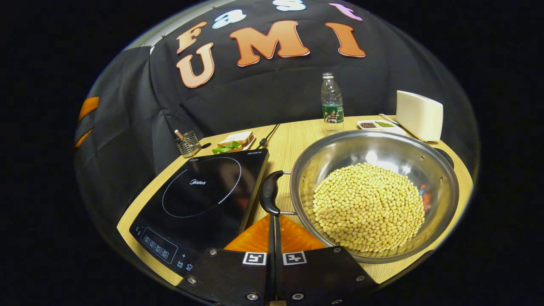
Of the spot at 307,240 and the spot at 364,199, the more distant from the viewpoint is the spot at 364,199.
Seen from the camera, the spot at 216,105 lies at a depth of 0.696 m.
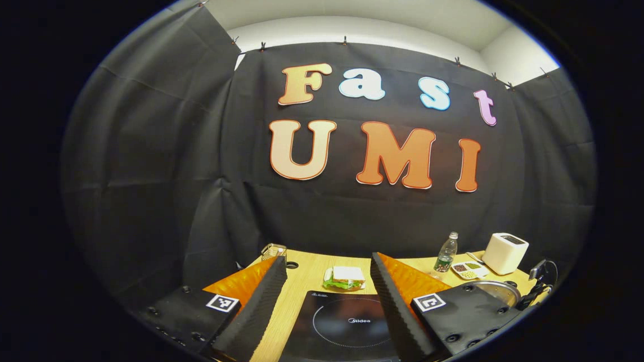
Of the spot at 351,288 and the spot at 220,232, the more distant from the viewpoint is the spot at 220,232.
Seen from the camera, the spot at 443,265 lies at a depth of 0.454 m.
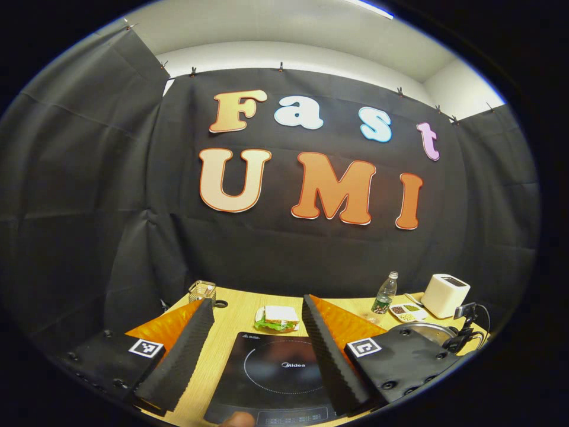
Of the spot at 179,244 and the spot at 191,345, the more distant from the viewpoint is the spot at 179,244.
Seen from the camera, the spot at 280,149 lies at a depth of 0.776 m.
